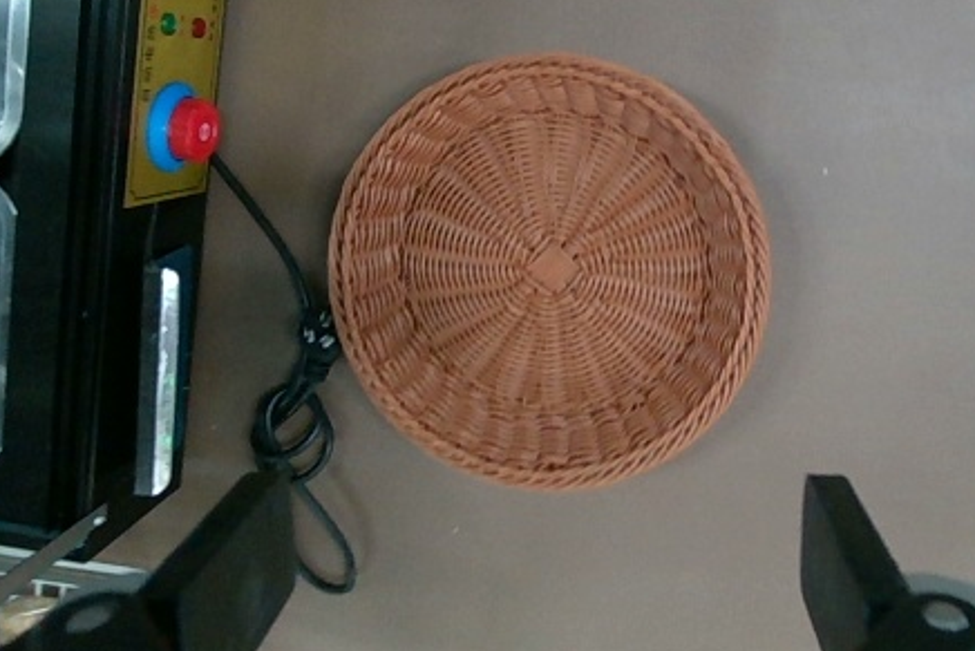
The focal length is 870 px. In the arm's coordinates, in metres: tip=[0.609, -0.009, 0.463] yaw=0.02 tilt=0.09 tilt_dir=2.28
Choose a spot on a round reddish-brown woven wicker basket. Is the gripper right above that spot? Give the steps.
Round reddish-brown woven wicker basket: at (551, 265)
Spot straight below the gripper: (635, 224)
Offset right in the picture ≈ -0.060 m
Offset up in the picture ≈ -0.028 m
Picture right, in the arm's axes = (cos(yaw), sin(yaw)) = (cos(0.02), sin(0.02)) = (1.000, 0.020)
Picture up, in the arm's axes = (-sin(yaw), cos(yaw)) = (-0.020, 1.000)
Move = offset right * picture right + offset up * picture up = -0.060 * (1.000, 0.020) + (-0.028) * (-0.020, 1.000) = (-0.059, -0.029) m
Target = tip + move = (0.609, -0.009) + (-0.059, -0.029) = (0.550, -0.038) m
Distance to move = sqrt((-0.059)^2 + (-0.029)^2) = 0.066 m
Lined up (within 0.02 m)? 0.066 >= 0.02, so no
